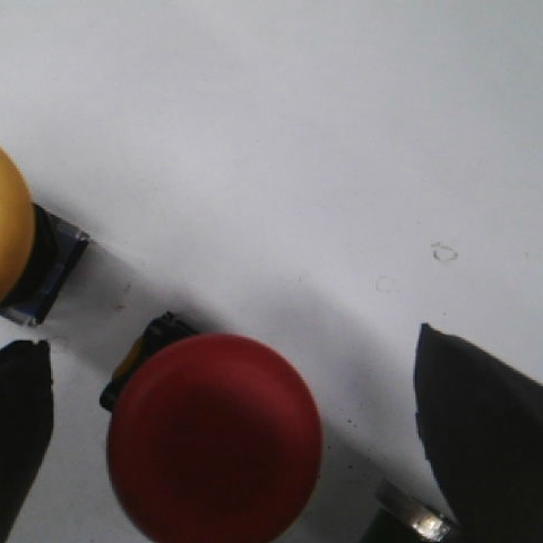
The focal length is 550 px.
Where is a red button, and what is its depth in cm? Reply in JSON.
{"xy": [215, 434], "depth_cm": 9.8}
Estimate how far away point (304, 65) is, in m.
0.189
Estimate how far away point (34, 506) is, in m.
0.163
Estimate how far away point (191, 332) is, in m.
0.147
